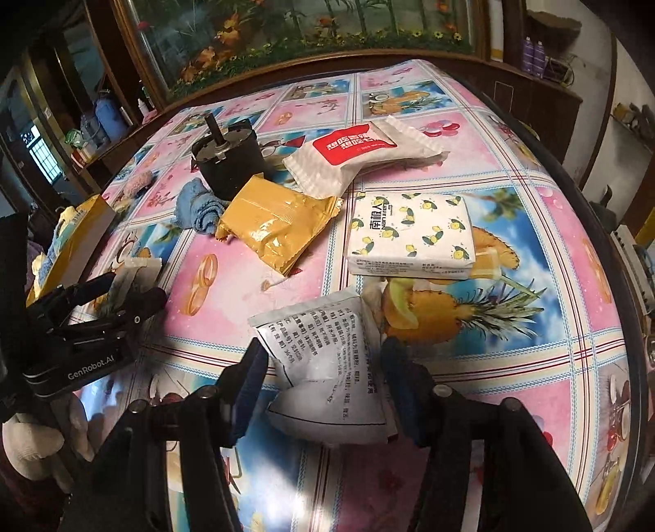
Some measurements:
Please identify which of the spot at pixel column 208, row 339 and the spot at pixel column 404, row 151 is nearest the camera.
spot at pixel column 208, row 339
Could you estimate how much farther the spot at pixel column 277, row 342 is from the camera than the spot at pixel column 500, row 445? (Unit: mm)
65
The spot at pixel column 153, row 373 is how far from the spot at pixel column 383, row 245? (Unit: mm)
175
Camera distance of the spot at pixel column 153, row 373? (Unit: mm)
139
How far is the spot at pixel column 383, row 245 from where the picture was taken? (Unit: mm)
133
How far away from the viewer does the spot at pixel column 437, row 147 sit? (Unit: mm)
185
